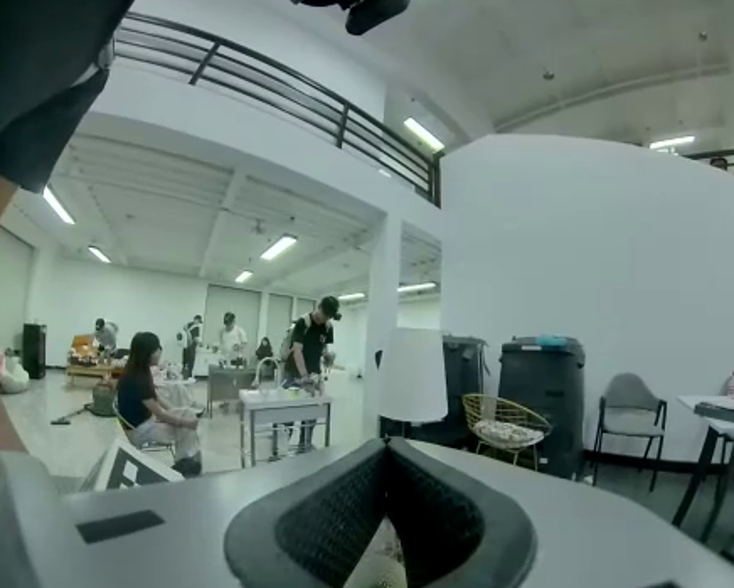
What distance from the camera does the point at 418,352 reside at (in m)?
0.464

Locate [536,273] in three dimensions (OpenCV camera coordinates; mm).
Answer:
(1625, -218, 2159)

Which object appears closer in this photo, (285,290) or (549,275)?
(549,275)

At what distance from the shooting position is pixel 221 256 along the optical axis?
4767 mm

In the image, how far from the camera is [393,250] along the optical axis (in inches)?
102.51

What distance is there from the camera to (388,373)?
1.548 ft

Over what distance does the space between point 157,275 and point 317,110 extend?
17.533ft

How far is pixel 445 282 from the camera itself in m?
2.997

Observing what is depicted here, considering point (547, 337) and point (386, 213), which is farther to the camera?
point (386, 213)

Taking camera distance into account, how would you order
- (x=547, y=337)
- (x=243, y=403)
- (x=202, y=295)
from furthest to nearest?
(x=202, y=295), (x=243, y=403), (x=547, y=337)

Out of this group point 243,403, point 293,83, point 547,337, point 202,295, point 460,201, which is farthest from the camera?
point 202,295

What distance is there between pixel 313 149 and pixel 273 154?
381mm

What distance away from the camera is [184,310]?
17.795 feet

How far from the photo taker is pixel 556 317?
1948mm

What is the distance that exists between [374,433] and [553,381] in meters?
1.682

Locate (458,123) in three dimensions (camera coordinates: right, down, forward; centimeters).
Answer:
(160.6, -313.0, 403.0)

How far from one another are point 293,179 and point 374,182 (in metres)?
0.807

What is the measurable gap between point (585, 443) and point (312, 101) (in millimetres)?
4174

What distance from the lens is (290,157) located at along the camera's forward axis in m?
1.981

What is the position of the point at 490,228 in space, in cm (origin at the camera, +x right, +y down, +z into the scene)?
(137.2, -75.5, 263.0)

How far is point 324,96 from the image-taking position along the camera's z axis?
2488mm

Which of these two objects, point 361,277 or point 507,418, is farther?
point 361,277

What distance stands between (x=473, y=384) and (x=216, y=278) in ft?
19.962
